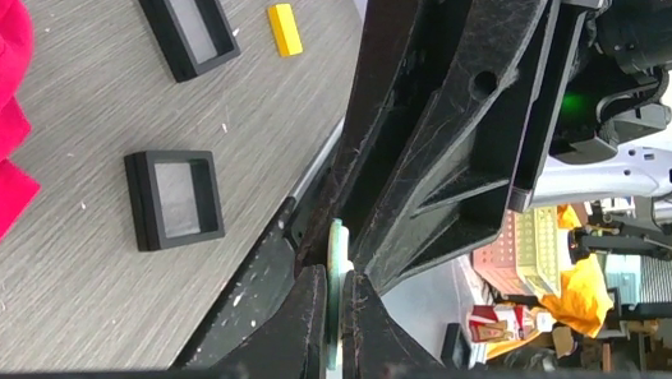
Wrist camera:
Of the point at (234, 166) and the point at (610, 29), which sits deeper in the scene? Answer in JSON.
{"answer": "point at (234, 166)"}

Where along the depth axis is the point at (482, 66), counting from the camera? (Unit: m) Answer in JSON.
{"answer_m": 0.172}

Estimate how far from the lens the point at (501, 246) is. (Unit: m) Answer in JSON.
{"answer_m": 1.033}

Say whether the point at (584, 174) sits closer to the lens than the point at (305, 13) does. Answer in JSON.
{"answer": true}

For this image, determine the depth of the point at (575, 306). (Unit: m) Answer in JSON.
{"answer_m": 1.679}

